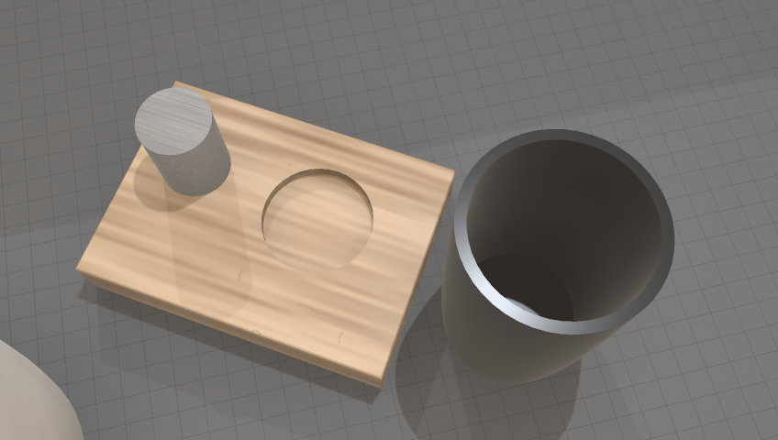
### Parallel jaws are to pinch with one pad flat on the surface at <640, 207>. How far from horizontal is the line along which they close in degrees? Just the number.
0

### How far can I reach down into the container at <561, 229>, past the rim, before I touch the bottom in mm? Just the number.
83

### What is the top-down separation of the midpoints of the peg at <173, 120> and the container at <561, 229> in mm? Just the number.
120

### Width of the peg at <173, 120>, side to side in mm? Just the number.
24

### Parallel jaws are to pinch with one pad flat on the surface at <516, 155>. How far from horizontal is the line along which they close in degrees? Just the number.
0

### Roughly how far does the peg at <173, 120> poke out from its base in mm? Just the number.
32

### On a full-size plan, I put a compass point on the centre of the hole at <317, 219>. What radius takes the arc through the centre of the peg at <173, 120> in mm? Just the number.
47

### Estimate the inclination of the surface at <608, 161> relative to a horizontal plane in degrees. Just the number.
90

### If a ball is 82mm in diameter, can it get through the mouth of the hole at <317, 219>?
Nope.

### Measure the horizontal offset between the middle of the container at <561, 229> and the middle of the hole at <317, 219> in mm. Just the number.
73

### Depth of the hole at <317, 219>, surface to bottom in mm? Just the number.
5

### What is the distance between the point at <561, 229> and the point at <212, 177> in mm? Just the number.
116

